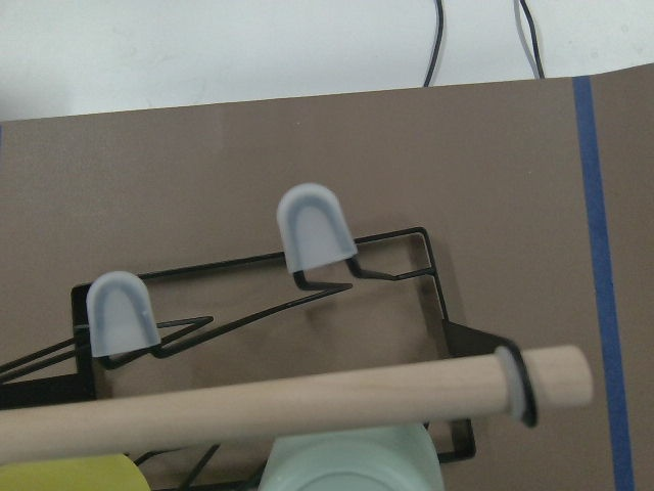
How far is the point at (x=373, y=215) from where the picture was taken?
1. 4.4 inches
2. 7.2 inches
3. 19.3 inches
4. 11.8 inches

4.

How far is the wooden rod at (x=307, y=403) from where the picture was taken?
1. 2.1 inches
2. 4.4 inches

2.

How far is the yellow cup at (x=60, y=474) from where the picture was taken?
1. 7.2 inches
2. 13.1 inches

1.

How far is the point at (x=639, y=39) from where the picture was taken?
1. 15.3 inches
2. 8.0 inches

1.

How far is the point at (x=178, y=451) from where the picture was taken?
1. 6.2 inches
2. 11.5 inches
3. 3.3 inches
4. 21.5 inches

2.

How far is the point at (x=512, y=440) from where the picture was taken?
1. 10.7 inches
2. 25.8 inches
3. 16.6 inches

1.

